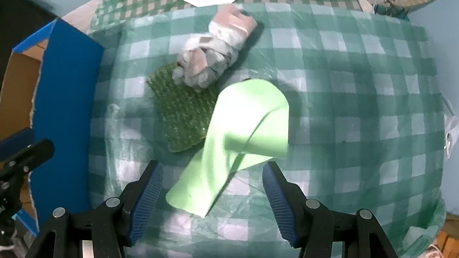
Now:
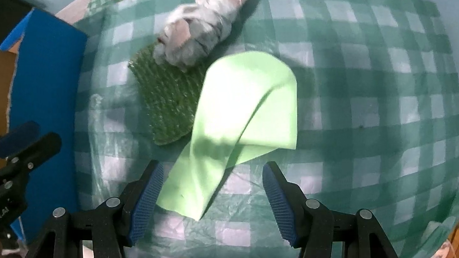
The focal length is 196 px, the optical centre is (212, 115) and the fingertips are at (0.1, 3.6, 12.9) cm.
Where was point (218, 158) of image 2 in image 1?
[223, 164]
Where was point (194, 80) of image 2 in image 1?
[205, 99]
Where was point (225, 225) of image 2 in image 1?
[226, 221]
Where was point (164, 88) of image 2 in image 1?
[179, 104]
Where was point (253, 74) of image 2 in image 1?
[255, 98]
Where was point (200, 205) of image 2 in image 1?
[207, 204]
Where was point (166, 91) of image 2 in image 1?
[181, 107]
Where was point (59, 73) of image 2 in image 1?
[78, 82]
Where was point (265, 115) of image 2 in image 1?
[263, 131]
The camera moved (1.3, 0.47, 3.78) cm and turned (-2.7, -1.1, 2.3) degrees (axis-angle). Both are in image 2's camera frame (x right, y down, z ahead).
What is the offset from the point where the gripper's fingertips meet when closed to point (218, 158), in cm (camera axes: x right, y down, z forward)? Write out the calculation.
In image 1: (223, 164)
Lens distortion: too large to triangulate
Depth ≈ 15.2 cm
Right of the camera = (x - centre x) * depth / focal length = (218 - 212) * 15.2 / 196 = 0.5 cm
Down from the camera = (y - centre y) * depth / focal length = (158 - 115) * 15.2 / 196 = 3.3 cm
From the fingertips = (right, down, depth) - fingertips = (0.5, 3.3, 15.2) - (0.1, 3.6, 12.9) = (0.4, -0.3, 2.3) cm
If I closed now, would that point be between the fingertips? no
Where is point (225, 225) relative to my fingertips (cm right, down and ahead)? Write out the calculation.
In image 1: (226, 221)
Lens distortion: significant, but it mostly cancels in the depth
Corrected for the turn = (226, 221) rotated by (2.7, 1.1, -2.3) degrees = (233, 209)
Shift in y = 209 - 225 = -16 px
Pixels from centre = 209 - 115 = 94 px
Depth = (focal length * move down - pixels from centre * move ahead) / shift = (196 * 0.47 - 94 * 3.78) / (-16) = (92.12 - 355.32) / (-16) = -263.2 / (-16) = 16.4 cm
Right of the camera ≈ 1.2 cm
Down from the camera ≈ 10.4 cm
From the fingertips = (right, down, depth) - fingertips = (1.2, 10.4, 16.4) - (0.1, 3.6, 12.9) = (1.1, 6.8, 3.5) cm
If I closed now, would that point be between the fingertips? no
